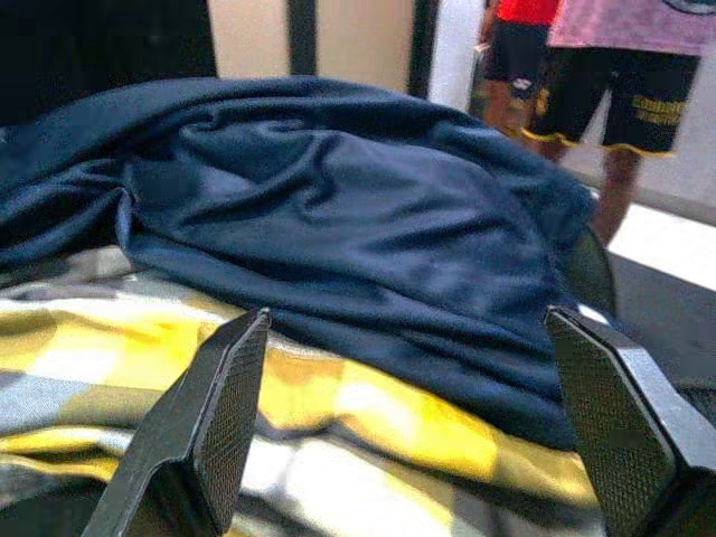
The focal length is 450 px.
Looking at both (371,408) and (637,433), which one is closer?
(637,433)

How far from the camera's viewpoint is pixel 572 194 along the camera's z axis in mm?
263

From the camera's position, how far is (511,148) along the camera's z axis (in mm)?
265

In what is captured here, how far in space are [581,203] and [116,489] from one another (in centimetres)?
26.8

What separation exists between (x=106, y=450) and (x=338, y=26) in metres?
0.808

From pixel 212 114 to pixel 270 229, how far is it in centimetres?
7.4

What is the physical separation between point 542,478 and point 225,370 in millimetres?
142

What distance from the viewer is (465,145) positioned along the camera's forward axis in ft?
0.859

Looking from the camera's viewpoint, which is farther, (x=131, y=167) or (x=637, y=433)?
(x=131, y=167)

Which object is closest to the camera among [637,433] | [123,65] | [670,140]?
[637,433]

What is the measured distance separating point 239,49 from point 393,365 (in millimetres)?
675

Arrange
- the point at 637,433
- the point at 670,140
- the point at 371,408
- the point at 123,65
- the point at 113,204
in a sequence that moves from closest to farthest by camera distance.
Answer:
the point at 637,433
the point at 371,408
the point at 113,204
the point at 123,65
the point at 670,140

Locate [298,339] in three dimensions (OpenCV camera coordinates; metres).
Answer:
(-0.025, 0.032, 0.183)

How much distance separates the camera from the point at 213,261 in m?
0.193

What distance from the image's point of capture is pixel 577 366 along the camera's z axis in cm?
9.5

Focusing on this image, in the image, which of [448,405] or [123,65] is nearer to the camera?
[448,405]

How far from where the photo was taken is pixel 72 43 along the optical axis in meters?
0.341

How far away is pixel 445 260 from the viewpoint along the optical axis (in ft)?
0.628

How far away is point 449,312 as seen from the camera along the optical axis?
175 millimetres

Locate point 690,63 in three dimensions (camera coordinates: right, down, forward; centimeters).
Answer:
(63.9, -38.2, 86.5)

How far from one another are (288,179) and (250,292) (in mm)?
53

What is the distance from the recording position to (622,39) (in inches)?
34.38

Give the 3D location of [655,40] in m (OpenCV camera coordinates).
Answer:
(0.565, -0.422, 0.856)
